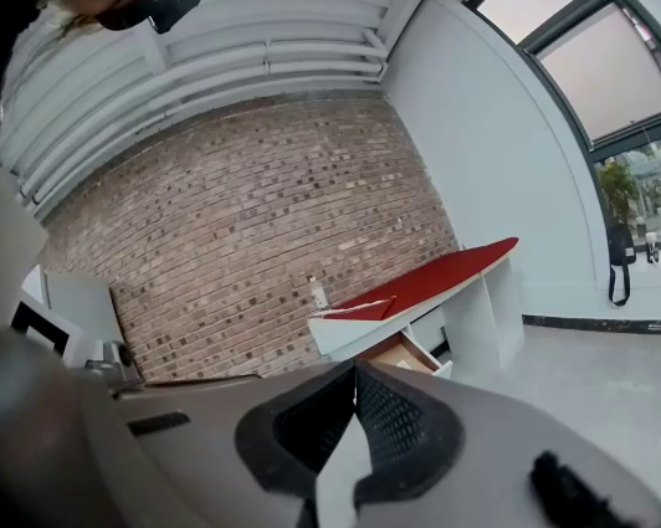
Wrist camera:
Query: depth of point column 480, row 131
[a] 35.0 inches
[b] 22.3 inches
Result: a
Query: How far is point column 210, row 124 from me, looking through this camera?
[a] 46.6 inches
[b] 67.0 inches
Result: a
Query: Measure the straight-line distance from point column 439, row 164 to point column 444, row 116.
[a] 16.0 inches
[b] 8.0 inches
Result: a
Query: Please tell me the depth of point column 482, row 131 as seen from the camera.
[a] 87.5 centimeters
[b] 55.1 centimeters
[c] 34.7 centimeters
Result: a
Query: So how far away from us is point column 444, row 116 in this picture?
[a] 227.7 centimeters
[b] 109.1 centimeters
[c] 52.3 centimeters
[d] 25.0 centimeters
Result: b
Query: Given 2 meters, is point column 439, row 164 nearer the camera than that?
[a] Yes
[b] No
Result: a
